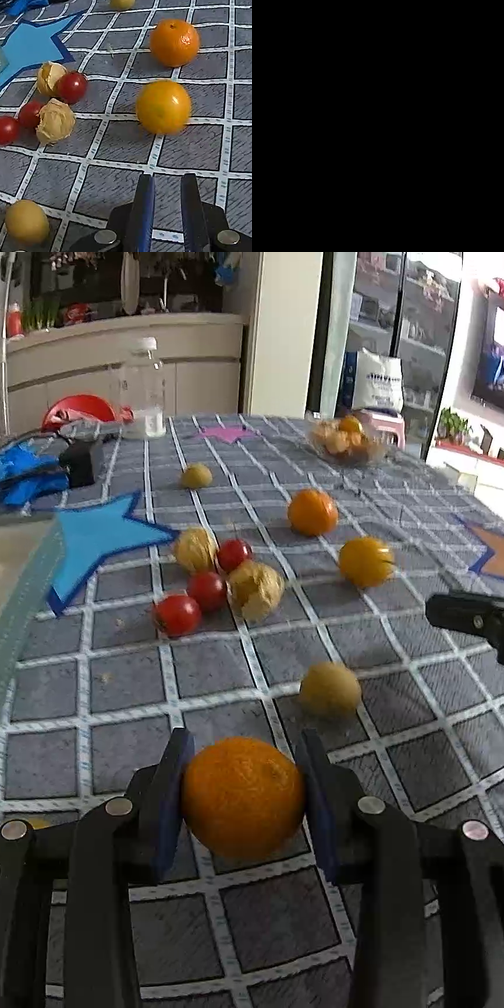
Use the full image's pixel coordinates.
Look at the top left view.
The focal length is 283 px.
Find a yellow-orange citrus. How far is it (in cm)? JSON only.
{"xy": [163, 106], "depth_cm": 16.1}
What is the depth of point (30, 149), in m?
0.19
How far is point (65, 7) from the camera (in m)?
0.35
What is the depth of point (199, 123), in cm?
18.1
